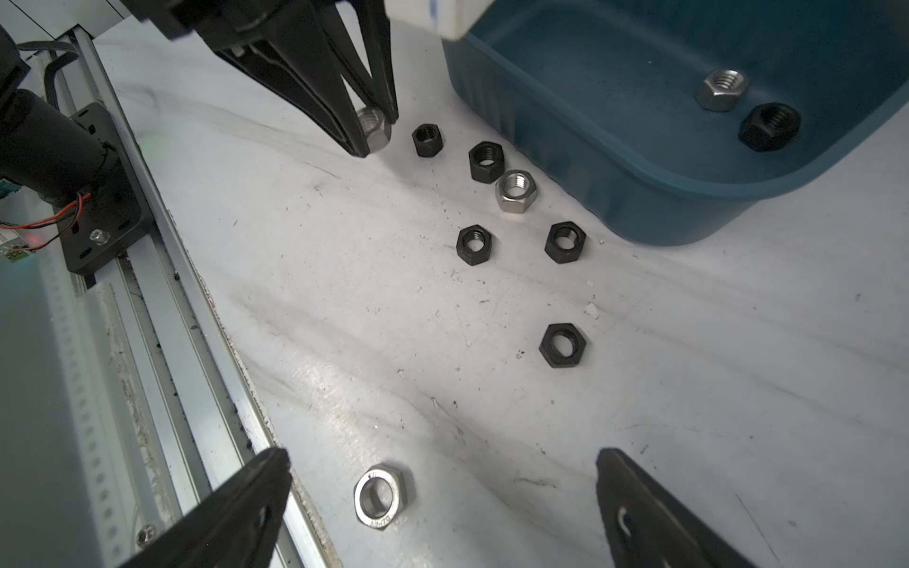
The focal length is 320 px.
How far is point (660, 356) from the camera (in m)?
0.168
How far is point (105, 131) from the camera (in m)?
0.308
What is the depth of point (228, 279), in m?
0.234
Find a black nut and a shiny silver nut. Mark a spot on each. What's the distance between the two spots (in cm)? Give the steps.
Black nut: pixel (771, 125), depth ≈ 19.4 cm
Shiny silver nut: pixel (724, 85), depth ≈ 21.0 cm
Gap across the image ≈ 3.5 cm
Depth gap = 21.0 − 19.4 = 1.6 cm
Straight-line distance = √(gap across the image² + depth gap²) = √(3.5² + 1.6²) = 3.8 cm
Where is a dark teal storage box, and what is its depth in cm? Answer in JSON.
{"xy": [582, 75], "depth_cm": 24.6}
